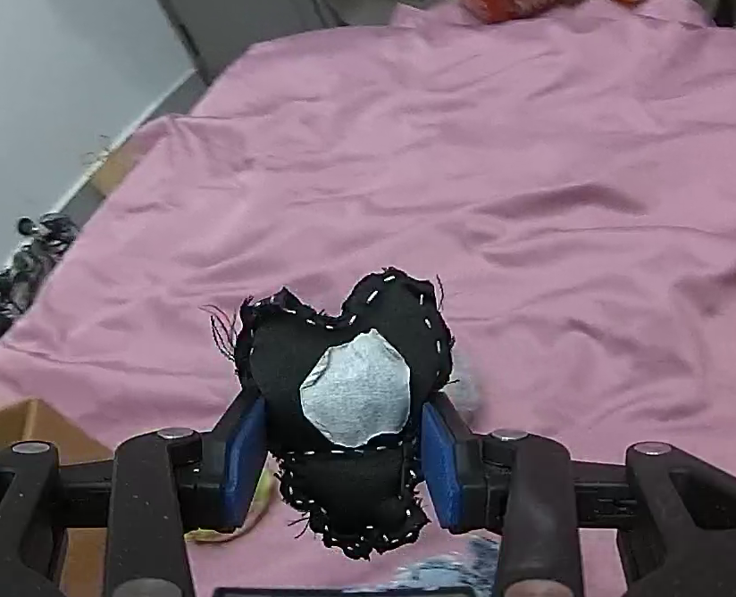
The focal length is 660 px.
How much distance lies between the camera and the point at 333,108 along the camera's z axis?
0.560 m

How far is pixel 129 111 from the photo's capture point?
5.260ft

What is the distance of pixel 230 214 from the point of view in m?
0.530

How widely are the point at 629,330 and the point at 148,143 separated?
0.507 metres

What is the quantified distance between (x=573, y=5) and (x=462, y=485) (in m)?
0.606

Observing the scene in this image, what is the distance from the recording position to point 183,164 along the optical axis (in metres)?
0.597

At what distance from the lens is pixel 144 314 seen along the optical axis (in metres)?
0.498

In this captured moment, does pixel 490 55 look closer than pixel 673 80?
No

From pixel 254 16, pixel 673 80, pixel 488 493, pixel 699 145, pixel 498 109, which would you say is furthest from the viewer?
pixel 254 16

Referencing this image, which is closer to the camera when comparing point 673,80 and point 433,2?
point 673,80

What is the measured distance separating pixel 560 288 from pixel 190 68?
5.302 feet

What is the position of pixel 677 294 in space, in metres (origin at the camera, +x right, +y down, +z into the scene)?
(0.158, 0.000, 0.314)

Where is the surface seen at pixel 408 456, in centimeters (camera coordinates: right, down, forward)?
(0.9, 3.3, 13.8)

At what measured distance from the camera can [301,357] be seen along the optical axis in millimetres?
140

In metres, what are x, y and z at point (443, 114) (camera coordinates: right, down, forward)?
(0.061, -0.145, 0.514)

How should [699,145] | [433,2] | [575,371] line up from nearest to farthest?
[575,371] → [699,145] → [433,2]

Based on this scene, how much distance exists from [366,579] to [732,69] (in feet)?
1.380

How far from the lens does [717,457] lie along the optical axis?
27.2 cm

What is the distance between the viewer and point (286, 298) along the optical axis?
0.484 feet

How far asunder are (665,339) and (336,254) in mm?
230

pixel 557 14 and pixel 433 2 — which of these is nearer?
pixel 557 14

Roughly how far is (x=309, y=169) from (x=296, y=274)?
0.114 meters

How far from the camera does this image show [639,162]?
39.2 cm
